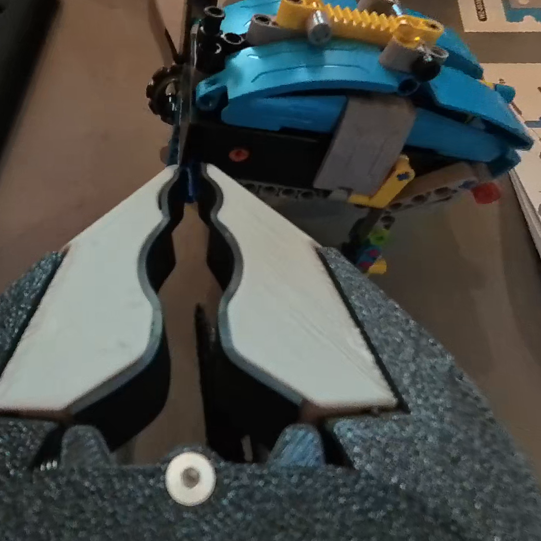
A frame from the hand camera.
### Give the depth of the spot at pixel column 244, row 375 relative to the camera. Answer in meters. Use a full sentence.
The spot at pixel column 244, row 375 is at a depth of 0.072 m.

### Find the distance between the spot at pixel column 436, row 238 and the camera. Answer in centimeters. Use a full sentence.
Measured from the camera, the spot at pixel column 436, row 238 is 23.1 cm away.

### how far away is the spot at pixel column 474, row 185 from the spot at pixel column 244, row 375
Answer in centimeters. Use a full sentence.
The Euclidean distance from the spot at pixel column 244, row 375 to the spot at pixel column 474, row 185 measures 12.7 cm.

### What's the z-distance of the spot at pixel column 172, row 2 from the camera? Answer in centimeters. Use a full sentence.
Seen from the camera, the spot at pixel column 172, row 2 lies at a depth of 15.9 cm.

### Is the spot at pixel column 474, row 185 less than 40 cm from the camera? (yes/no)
Yes

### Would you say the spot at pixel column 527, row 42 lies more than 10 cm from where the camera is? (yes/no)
Yes

